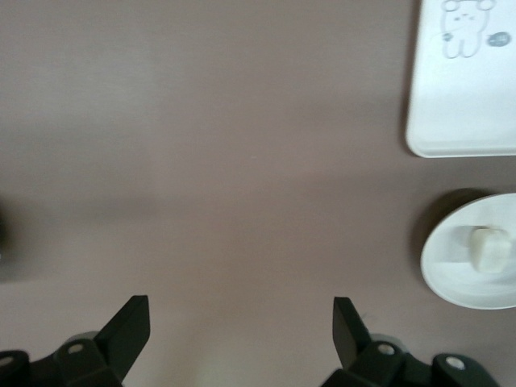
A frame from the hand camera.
- Would the bun be cut away before the middle if you cropped the photo bit by bit from its left side?
- No.
- To centre the plate at pixel (452, 257) by trimming the frame, which side should I trim, right or left?
- Left.
- Suppose a hand presses on the camera-view left side of the bun and shoves it sideways; will the bun go away from the gripper or toward the gripper?
- Away from the gripper.
